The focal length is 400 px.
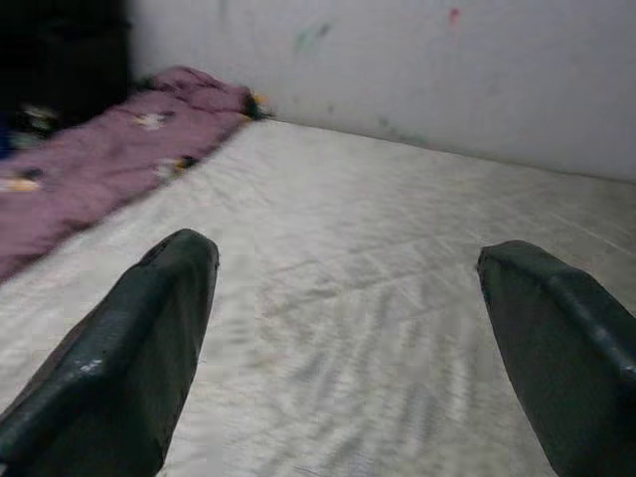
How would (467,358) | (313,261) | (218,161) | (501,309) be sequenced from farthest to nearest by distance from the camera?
1. (218,161)
2. (313,261)
3. (467,358)
4. (501,309)

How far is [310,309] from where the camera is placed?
2.230 ft

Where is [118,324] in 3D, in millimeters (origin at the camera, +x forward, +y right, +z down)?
(61, -30, 14)

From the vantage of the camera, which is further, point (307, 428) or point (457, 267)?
point (457, 267)

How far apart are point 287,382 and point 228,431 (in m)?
0.101

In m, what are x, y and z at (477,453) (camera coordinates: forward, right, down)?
(0.496, 0.195, 0.271)

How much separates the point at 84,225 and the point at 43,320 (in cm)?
26.0

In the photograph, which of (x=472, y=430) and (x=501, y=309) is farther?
(x=472, y=430)

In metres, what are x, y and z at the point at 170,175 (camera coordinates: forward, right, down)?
(1.025, -0.374, -0.144)

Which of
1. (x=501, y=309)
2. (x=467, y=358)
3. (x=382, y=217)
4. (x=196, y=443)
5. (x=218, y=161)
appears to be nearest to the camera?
(x=501, y=309)

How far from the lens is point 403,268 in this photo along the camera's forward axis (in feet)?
2.608

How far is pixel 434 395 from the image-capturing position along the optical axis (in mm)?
562

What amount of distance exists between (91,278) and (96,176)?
0.354 meters

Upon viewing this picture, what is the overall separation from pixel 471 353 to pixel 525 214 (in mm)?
534

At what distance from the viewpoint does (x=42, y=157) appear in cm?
103.9

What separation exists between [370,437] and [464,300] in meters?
0.332

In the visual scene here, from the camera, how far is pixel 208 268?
9.4cm

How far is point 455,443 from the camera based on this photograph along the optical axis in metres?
0.505

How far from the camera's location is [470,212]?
1.006 metres

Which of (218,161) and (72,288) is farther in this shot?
(218,161)

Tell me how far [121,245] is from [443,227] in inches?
27.08

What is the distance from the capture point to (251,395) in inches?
21.23

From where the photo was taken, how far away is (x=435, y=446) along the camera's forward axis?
49.9cm
